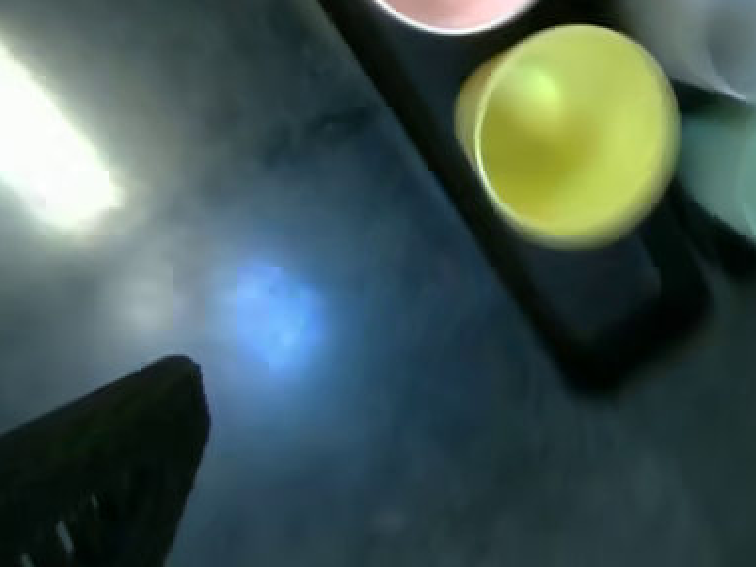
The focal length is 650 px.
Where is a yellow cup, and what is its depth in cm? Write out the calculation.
Position in the image: (567, 120)
Edge pixels: (486, 186), (670, 82)
Size in the image = √((670 - 486)² + (186 - 82)²) = 211 px
Physical size ≈ 8.1 cm
Depth = focal length · physical size / size in the image = 650 · 8.1 / 211 = 25.0 cm
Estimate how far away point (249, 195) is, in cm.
28.6
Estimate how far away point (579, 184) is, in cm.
26.2
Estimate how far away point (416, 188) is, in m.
0.307
